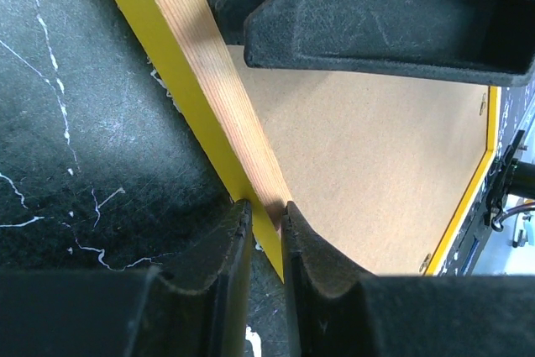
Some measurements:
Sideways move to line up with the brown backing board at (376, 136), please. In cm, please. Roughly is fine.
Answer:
Right by 7 centimeters.
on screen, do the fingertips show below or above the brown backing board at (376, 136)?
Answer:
Below.
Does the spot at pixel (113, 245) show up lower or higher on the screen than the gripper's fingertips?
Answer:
Lower.
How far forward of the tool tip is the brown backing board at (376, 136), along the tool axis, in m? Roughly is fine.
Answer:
0.07 meters.
